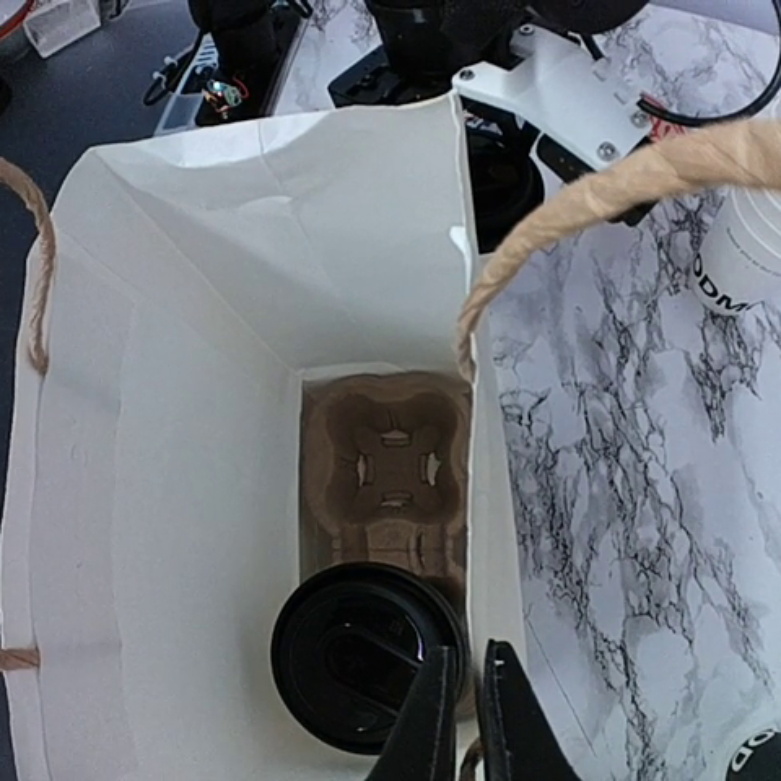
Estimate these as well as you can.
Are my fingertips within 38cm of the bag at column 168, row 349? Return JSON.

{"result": true}

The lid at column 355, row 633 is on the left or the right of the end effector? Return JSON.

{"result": "left"}

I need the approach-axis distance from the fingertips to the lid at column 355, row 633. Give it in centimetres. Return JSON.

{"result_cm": 9.2}

